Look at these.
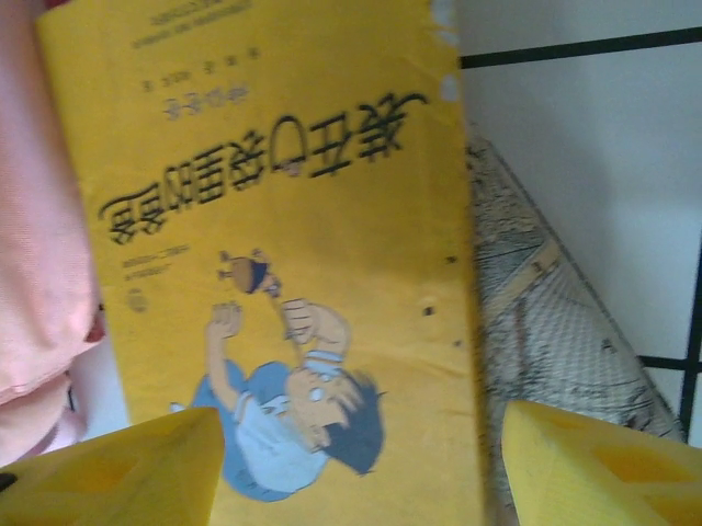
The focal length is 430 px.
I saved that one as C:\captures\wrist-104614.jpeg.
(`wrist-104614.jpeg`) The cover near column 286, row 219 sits 130mm from the camera.
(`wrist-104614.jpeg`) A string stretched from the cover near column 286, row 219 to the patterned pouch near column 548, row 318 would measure 81mm.
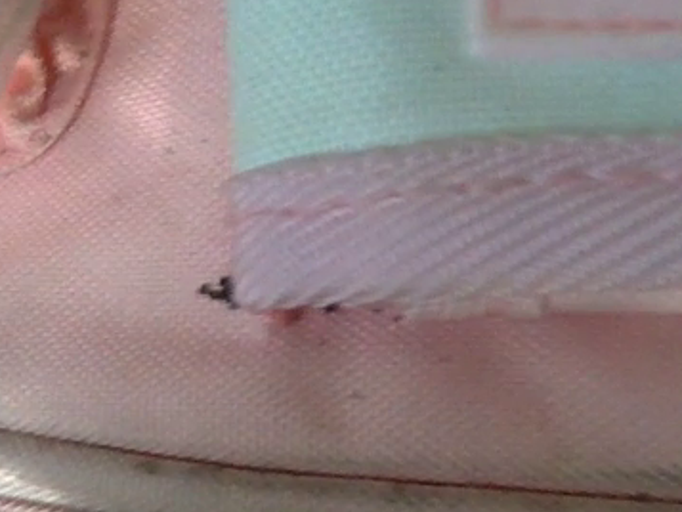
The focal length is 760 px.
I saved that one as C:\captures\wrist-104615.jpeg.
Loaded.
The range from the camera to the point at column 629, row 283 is 54mm.
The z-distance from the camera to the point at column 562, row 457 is 60mm.
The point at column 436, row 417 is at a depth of 62mm.
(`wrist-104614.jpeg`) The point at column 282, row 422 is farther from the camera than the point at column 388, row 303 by 26mm.
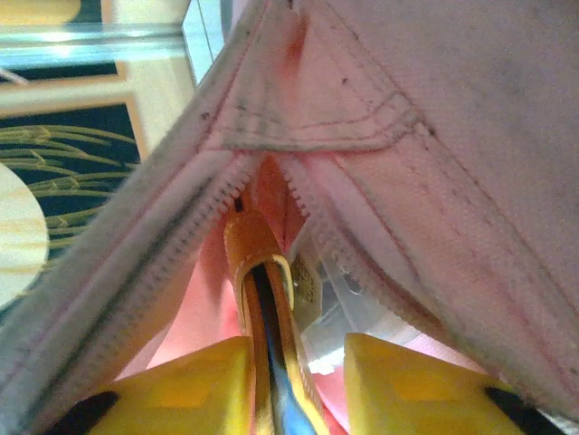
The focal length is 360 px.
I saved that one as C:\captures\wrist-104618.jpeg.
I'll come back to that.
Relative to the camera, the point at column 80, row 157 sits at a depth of 570mm.
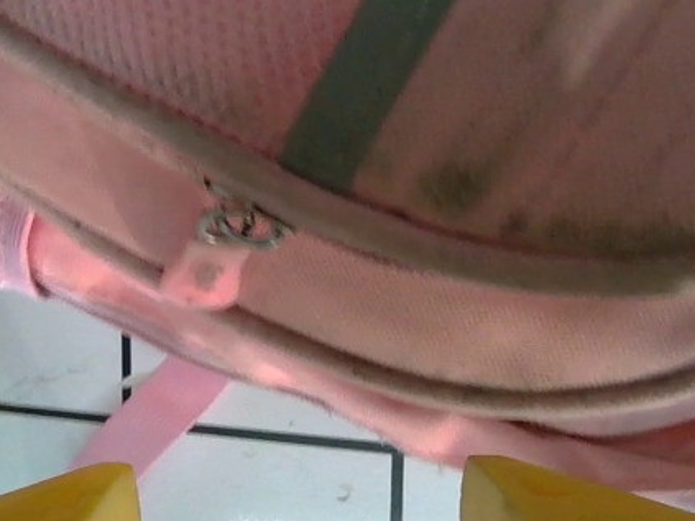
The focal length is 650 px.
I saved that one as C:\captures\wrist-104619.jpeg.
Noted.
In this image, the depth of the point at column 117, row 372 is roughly 233mm.
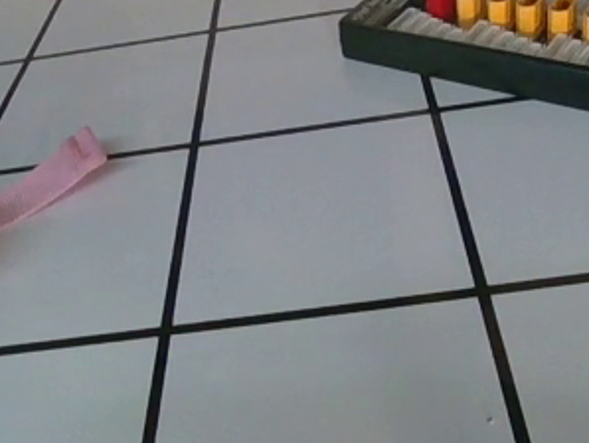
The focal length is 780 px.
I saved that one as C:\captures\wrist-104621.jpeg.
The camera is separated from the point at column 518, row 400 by 211mm.
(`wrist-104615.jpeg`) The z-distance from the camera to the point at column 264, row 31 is 60mm.
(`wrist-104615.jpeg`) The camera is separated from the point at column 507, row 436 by 61mm.
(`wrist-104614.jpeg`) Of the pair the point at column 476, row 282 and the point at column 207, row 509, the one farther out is the point at column 476, row 282.
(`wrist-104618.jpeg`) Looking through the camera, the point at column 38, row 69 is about 540mm away.
